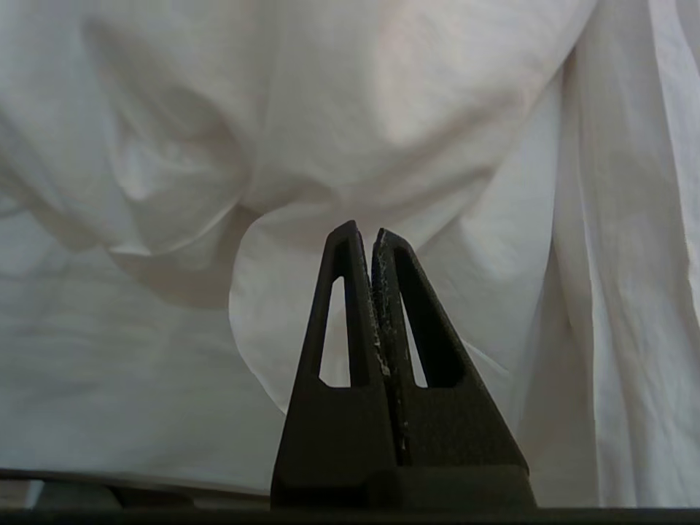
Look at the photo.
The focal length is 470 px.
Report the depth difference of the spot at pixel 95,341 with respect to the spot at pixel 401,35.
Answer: The spot at pixel 95,341 sits 16.4 centimetres further back.
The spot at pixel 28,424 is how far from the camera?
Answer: Looks like 36.5 centimetres.
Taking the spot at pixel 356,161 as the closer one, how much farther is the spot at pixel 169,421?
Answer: Something like 18.8 centimetres.
